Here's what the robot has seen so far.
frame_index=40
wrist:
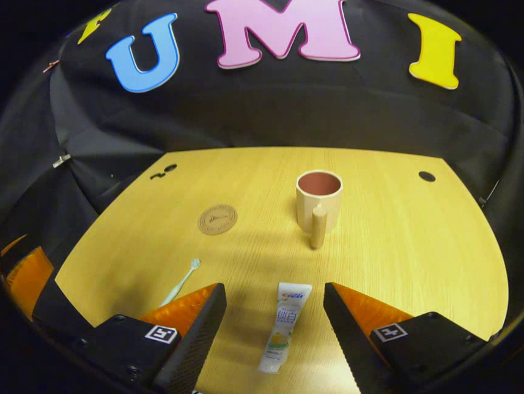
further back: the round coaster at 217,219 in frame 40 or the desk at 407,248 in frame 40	The round coaster
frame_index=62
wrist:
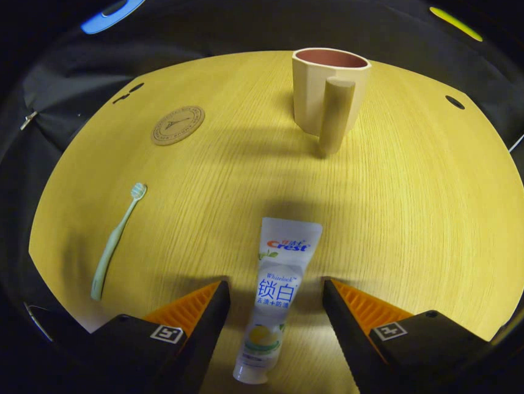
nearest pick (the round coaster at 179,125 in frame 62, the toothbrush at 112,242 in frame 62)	The toothbrush
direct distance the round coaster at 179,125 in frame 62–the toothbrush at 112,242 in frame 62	21.0 cm
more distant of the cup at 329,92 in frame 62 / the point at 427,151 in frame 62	The point at 427,151 in frame 62
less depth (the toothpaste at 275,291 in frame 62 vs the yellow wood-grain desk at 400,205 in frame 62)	The toothpaste
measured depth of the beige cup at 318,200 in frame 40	27.0 cm
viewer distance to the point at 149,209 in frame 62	20.4 cm
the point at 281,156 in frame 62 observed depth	21.0 cm
